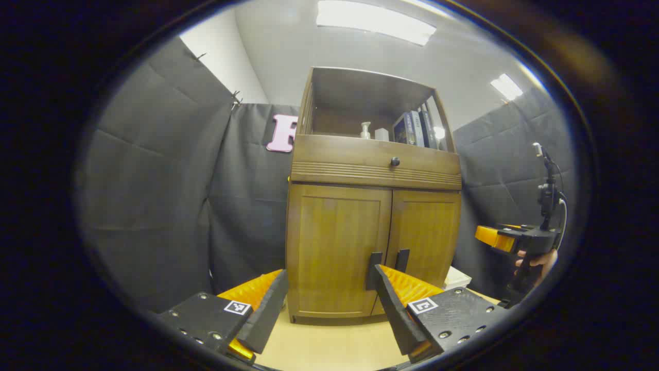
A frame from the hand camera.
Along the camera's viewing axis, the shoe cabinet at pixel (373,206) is 37.5 cm out.
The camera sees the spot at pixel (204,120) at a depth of 70.4 cm.
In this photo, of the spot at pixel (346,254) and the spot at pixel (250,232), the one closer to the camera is the spot at pixel (346,254).
